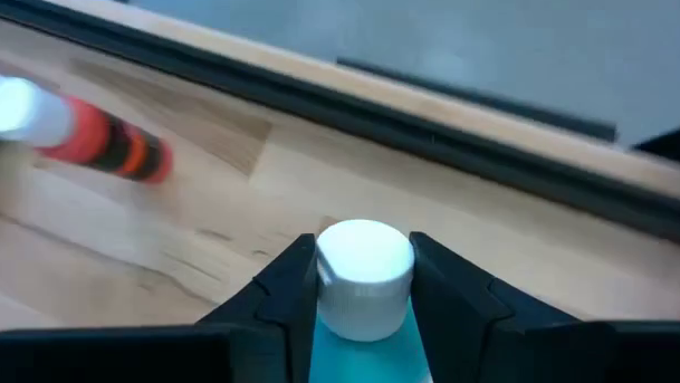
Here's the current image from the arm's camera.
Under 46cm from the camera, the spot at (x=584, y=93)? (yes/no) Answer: No.
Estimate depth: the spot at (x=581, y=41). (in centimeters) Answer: Approx. 95.2cm.
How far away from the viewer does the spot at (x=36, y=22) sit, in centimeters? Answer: Approx. 26.8cm.
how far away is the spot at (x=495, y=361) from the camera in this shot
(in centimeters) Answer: Approx. 6.2cm.
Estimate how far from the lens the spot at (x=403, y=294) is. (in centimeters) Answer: Approx. 9.1cm.
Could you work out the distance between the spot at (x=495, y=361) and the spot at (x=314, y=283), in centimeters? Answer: Approx. 4.3cm.
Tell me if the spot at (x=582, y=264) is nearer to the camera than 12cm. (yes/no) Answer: No.
